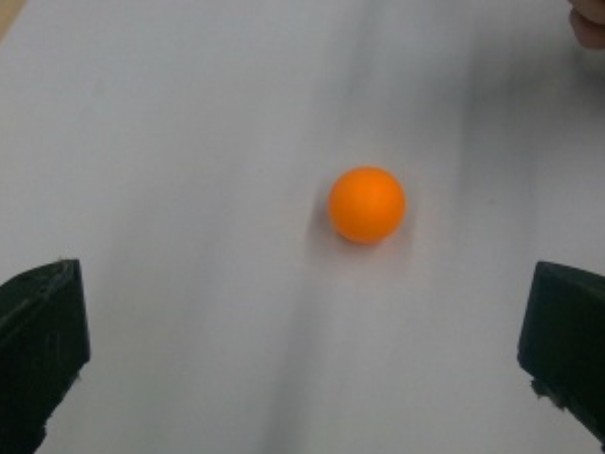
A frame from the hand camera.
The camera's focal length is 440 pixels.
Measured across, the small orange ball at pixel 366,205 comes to 3.7 cm.
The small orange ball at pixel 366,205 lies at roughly 21.6 cm from the camera.
